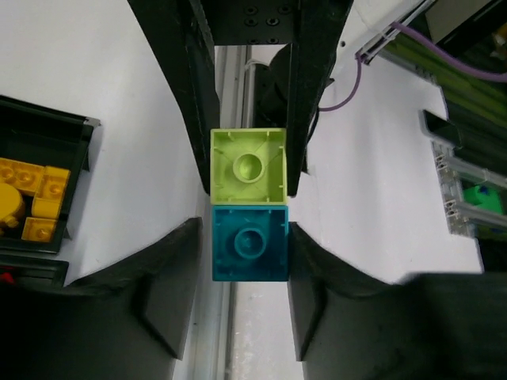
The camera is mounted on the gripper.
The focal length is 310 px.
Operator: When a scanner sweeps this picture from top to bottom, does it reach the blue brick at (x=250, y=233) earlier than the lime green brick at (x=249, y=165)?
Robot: No.
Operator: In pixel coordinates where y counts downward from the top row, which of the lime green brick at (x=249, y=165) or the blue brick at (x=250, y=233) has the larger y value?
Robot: The blue brick.
